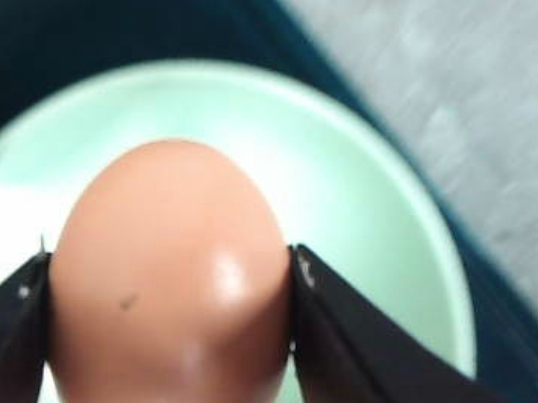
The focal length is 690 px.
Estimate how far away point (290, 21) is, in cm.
23.7
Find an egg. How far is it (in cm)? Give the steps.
Position in the image: (172, 265)
Edges: (50, 305), (288, 305)
Span in pixels = 288 − 50 = 238 px
True span ≈ 4.0 cm
Distance = focal length × true span ÷ span in pixels = 690 × 4.0 ÷ 238 = 11.6 cm
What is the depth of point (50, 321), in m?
0.115
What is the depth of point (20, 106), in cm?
22.1
